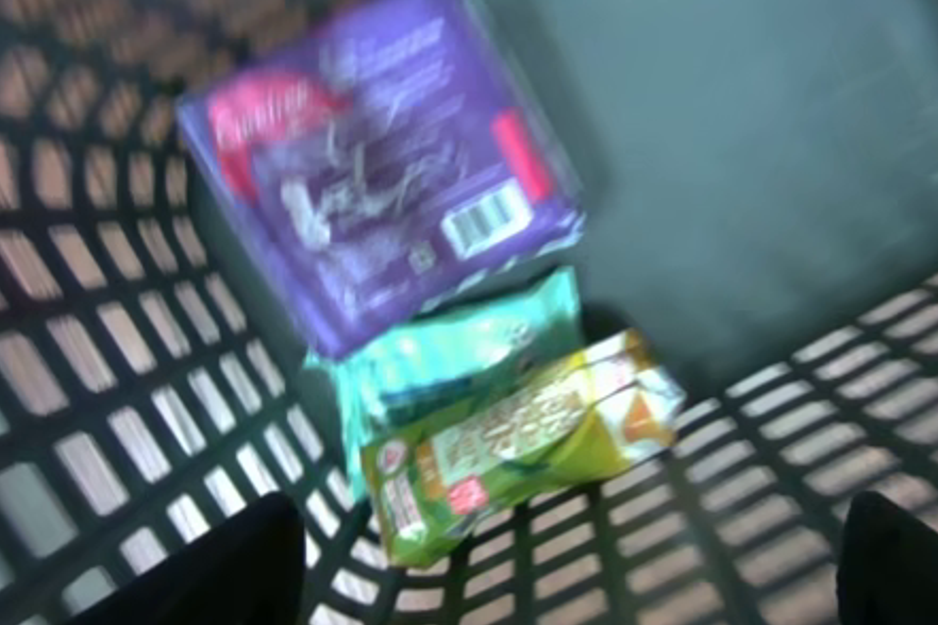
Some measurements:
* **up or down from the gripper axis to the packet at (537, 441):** down
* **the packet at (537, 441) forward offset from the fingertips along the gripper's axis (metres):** 0.154
